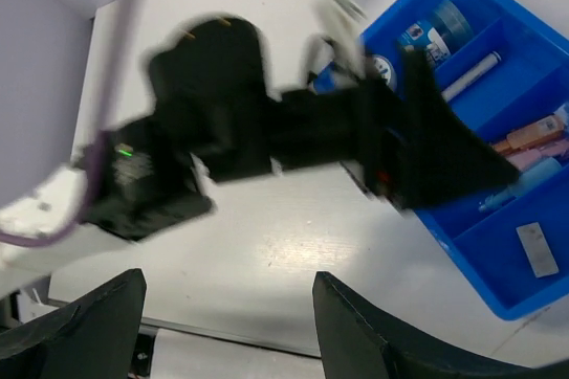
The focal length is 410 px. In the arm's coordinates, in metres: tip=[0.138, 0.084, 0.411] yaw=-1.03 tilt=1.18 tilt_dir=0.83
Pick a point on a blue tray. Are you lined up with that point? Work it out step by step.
Blue tray: at (540, 87)
Spot straight below the gripper: (436, 306)
Offset right in the picture ≈ 0.125 m
Offset up in the picture ≈ 0.211 m
Picture right, in the arm's axes = (cos(yaw), sin(yaw)) = (cos(-1.03), sin(-1.03)) = (0.515, -0.857)
Picture up, in the arm's axes = (-sin(yaw), cos(yaw)) = (0.857, 0.515)
Move = offset right · picture right + offset up · picture up = 0.125 · (0.515, -0.857) + 0.211 · (0.857, 0.515) = (0.245, 0.002) m
Target = tip + move = (0.138, 0.084) + (0.245, 0.002) = (0.383, 0.086) m
Length of the move = √(0.245² + 0.002²) = 0.245 m
Lined up (within 0.02 m)? 0.245 ≥ 0.02, so no
